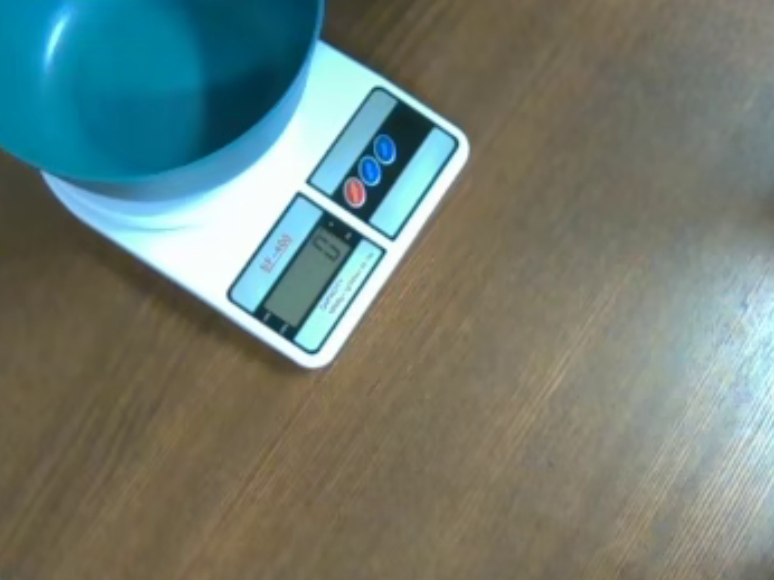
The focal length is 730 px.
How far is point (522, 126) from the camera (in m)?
0.409
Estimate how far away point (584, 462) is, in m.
0.376
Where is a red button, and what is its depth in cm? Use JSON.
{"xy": [356, 193], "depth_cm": 38.3}
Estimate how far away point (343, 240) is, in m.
0.379
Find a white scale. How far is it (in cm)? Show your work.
Location: (282, 245)
Opposite edges: (180, 283), (335, 50)
Size in the image = sqrt((335 - 180)^2 + (283 - 50)^2) = 280 px
Physical size ≈ 15.2 cm
Distance = focal length * physical size / size in the image = 730 * 15.2 / 280 = 39.6 cm
